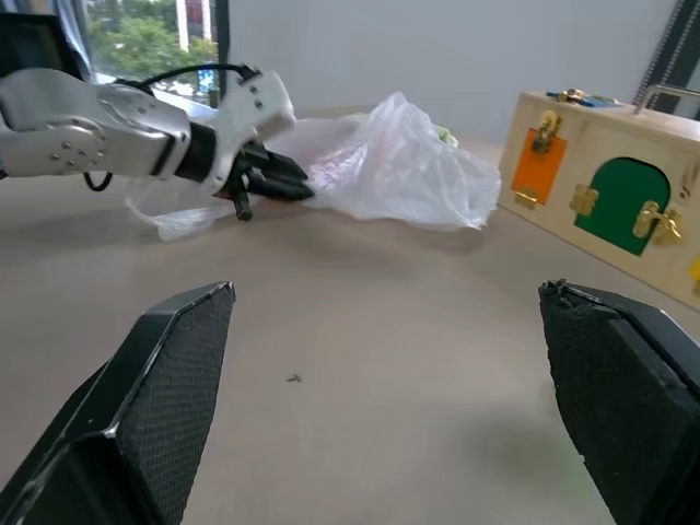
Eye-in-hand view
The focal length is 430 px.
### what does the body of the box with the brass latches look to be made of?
light wood

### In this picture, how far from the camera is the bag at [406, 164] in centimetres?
38.9 cm.

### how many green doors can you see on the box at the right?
one

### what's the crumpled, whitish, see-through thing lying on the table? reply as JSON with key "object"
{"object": "plastic bag"}

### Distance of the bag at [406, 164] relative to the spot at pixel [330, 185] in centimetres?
7.5 cm.

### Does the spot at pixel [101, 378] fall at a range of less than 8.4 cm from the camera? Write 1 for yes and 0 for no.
1

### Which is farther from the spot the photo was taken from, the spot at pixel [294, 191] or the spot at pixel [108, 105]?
The spot at pixel [294, 191].

